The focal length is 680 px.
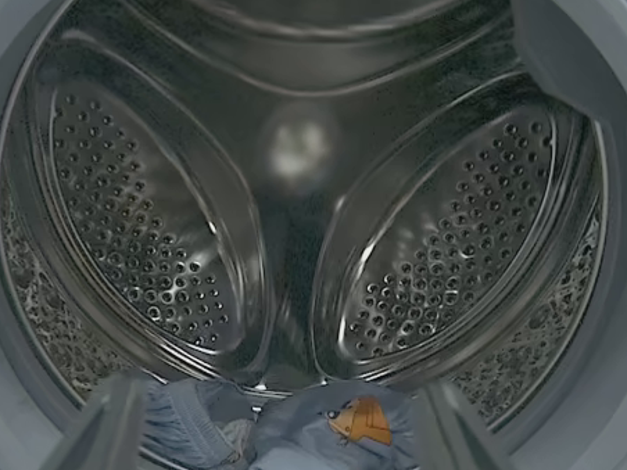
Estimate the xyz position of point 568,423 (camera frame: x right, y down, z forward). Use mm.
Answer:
(119, 89, 314)

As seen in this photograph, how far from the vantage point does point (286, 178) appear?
608 millimetres

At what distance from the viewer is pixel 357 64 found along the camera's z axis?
0.580m

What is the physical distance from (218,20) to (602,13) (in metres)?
0.377

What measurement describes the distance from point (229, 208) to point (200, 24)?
0.152 metres

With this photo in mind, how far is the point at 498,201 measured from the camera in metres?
0.622

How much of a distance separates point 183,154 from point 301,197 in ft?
0.354

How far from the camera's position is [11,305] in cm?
32.7

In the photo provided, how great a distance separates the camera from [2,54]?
242 mm

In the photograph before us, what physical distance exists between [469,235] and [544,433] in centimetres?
32.0

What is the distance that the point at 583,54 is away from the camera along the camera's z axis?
0.275 metres

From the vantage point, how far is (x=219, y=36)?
56.5cm

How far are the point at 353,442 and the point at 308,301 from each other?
250mm

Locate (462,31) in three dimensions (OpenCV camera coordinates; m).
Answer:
(0.118, -0.160, 0.571)

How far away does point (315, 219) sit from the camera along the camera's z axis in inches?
24.44

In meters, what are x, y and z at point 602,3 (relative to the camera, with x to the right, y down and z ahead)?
(0.094, -0.074, 0.233)

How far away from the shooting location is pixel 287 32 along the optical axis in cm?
56.9
